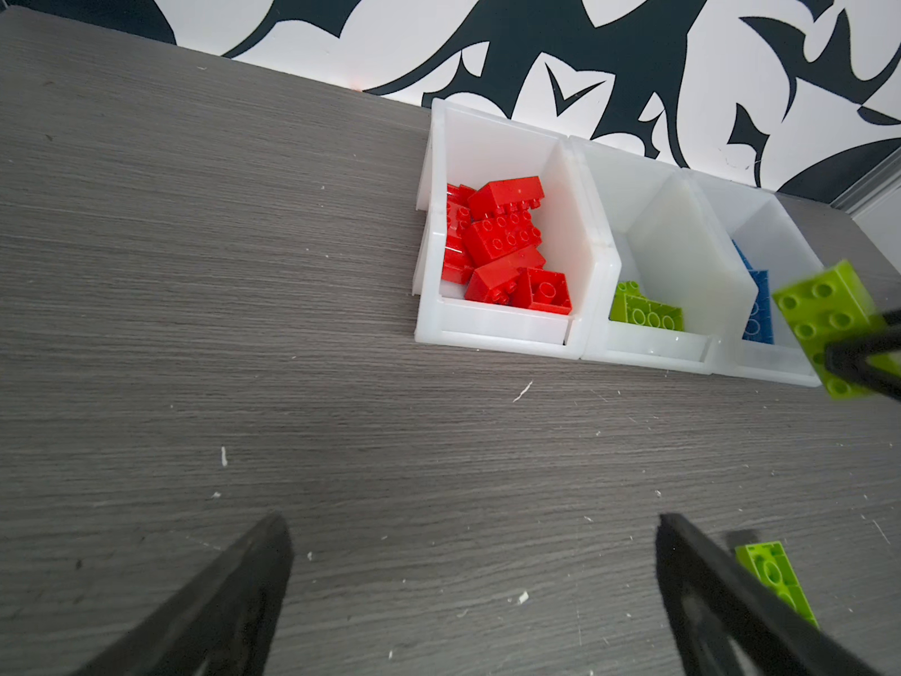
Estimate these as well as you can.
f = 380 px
Query: lateral/vertical alignment correction for the green lego at (x=765, y=559)
Use m. A rough figure will do. Leave out the unit. Use signs: + is right and up.
Result: +0.20, -0.15
Query: how far from the lime green brick at (x=633, y=308) are the gripper tips right now
Use m. A rough figure will do. Leave out the unit.
Result: 0.27
Query: Along the approach axis only, how far from the fingertips to the green lego at (x=765, y=559), in m? A rough figure will do. Leave out the unit.
Result: 0.09
